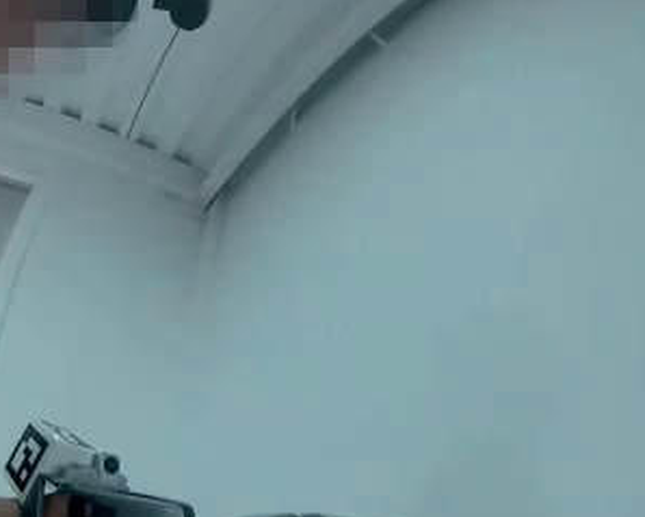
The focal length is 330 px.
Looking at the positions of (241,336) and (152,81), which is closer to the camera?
(241,336)

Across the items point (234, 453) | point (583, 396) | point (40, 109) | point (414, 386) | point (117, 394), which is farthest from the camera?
point (40, 109)

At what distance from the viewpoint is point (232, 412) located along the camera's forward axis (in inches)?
41.06

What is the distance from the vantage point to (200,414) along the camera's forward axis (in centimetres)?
117.9

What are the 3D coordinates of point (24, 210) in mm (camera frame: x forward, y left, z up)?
(1263, 1403, 325)

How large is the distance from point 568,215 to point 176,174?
1.88 meters

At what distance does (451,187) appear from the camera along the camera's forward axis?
0.81 meters

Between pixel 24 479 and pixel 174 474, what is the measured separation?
132.4cm

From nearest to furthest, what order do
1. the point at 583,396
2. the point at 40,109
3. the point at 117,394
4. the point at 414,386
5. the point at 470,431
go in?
the point at 583,396
the point at 470,431
the point at 414,386
the point at 117,394
the point at 40,109

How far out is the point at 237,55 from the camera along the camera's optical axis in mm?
1440

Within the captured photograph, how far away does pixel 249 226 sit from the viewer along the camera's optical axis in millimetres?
1541

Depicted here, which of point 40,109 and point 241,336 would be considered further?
point 40,109

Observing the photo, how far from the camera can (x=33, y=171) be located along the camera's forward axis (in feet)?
4.51

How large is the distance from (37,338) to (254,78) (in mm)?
1525

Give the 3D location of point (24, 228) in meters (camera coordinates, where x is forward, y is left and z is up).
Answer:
(1.227, 1.370, 0.234)

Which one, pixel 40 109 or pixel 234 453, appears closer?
pixel 234 453

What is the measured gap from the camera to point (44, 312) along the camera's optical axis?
3.690ft

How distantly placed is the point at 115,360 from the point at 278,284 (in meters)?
0.83

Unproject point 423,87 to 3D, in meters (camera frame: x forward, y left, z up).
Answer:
(1.046, -0.321, 0.558)

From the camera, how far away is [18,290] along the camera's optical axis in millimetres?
1088

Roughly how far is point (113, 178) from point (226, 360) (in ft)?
4.11

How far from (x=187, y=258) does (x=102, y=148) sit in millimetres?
780

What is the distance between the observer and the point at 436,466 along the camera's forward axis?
0.53m
